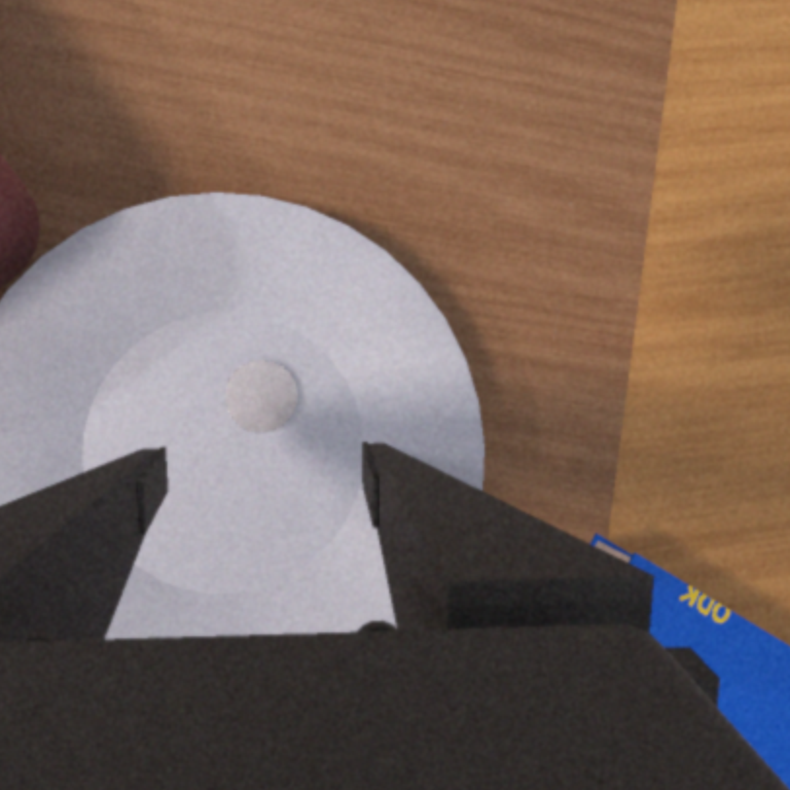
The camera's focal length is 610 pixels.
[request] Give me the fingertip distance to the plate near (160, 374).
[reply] roughly 6.7 cm
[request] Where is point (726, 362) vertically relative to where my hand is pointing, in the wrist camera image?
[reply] up by 1.1 cm
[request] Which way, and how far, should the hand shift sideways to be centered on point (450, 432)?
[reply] right by 5.7 cm
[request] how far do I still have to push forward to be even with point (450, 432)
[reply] roughly 4.3 cm
